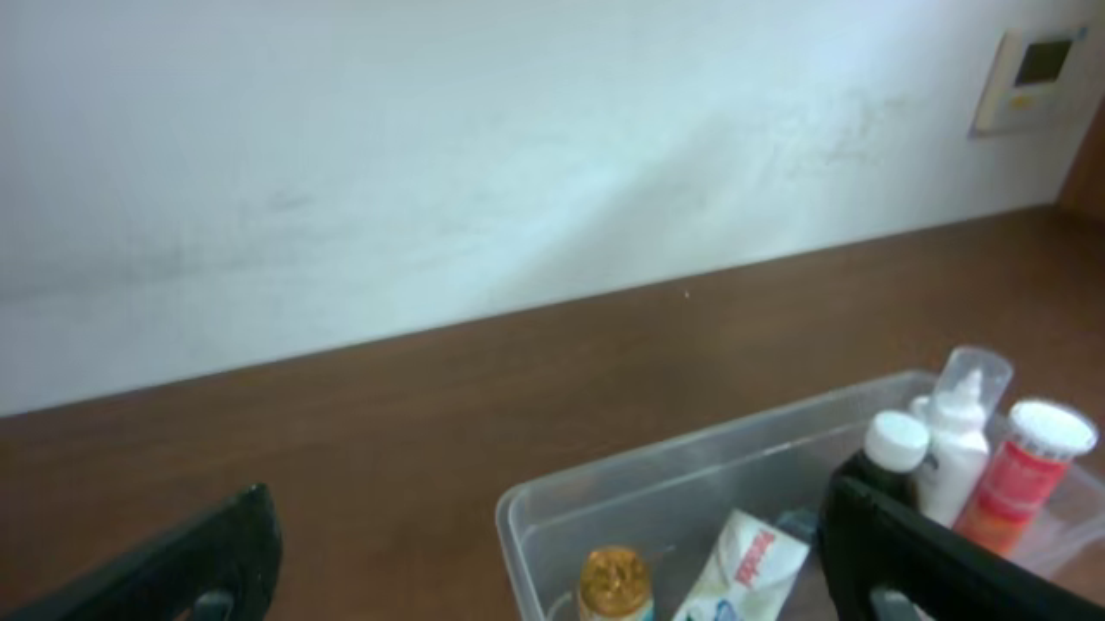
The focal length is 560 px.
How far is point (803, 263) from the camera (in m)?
0.739
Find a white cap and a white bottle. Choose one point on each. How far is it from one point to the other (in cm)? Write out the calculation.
White cap: pixel (895, 442), depth ≈ 32.3 cm
White bottle: pixel (950, 471), depth ≈ 33.7 cm
Difference in the image plane ≈ 4.8 cm
Depth difference = 33.7 - 32.3 = 1.4 cm
Distance = sqrt(difference in the image plane^2 + depth difference^2) = sqrt(4.8^2 + 1.4^2) = 5.0 cm
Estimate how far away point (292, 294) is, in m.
0.569
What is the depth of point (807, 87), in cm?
63.5
